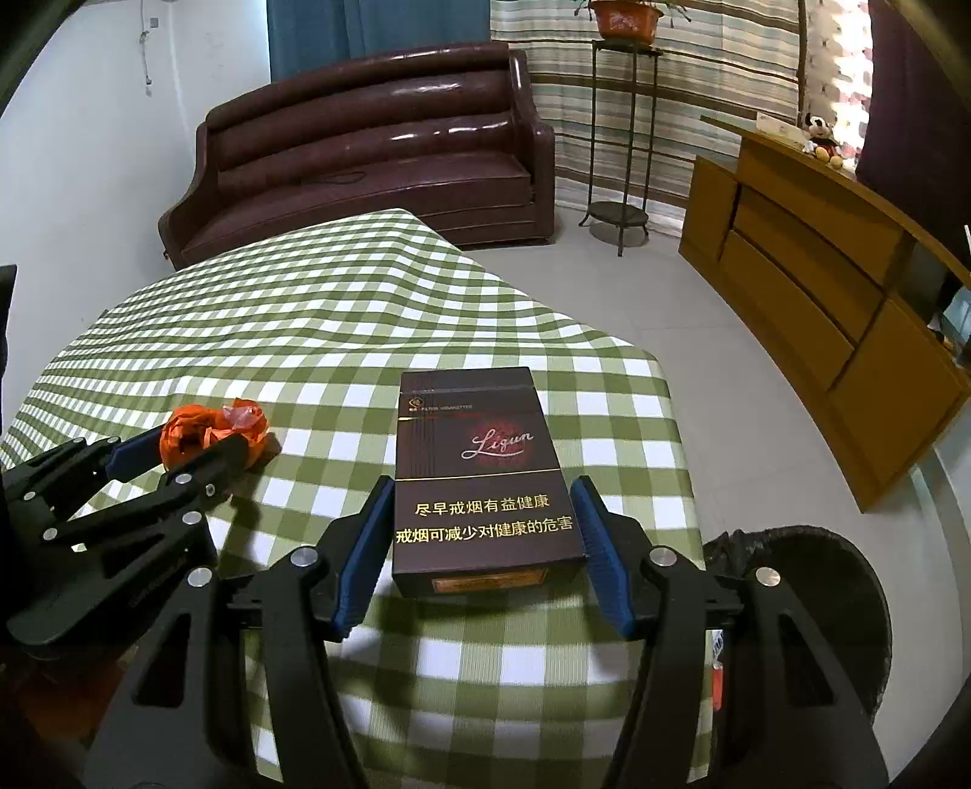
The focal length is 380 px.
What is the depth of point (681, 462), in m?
0.148
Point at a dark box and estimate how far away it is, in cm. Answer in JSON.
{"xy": [483, 510], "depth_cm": 10.4}
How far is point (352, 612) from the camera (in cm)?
6.6
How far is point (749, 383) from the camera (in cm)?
94.4
